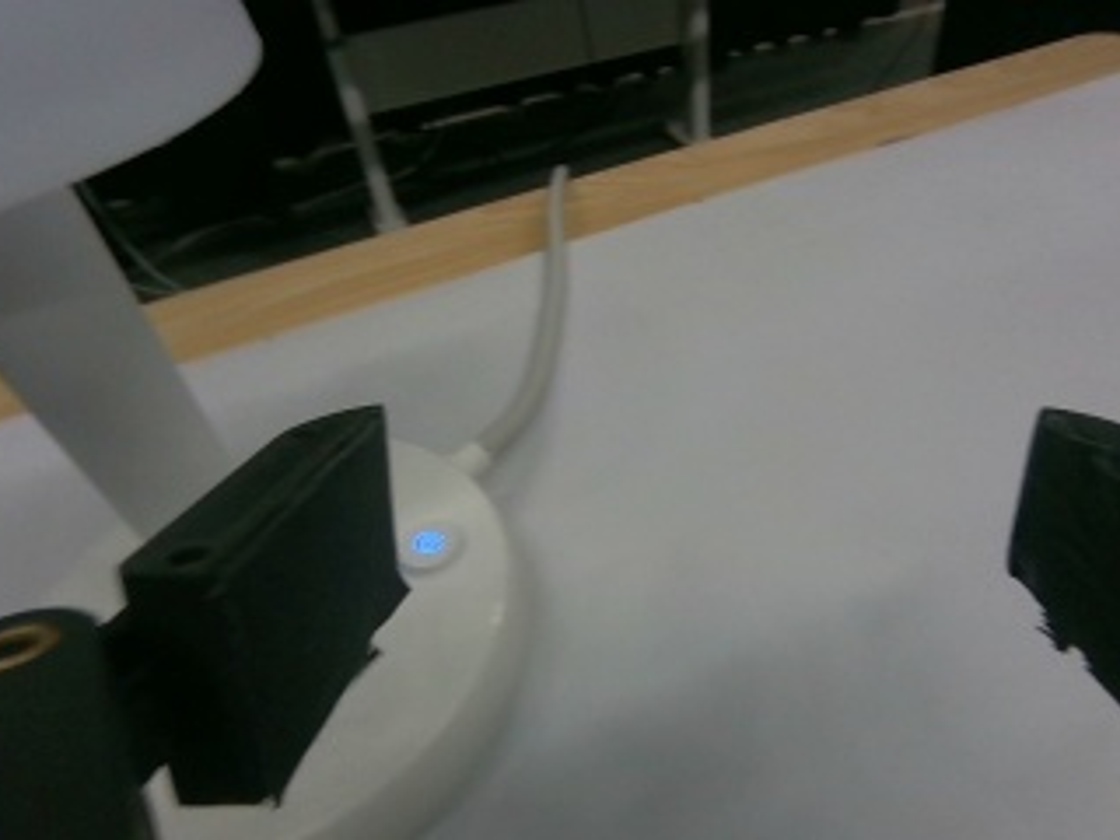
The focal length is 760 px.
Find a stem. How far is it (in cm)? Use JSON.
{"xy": [71, 369], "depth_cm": 11.8}
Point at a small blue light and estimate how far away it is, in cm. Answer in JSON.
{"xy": [425, 540], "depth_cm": 18.7}
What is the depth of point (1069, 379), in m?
0.256
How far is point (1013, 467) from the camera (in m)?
0.230
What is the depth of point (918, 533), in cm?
21.5
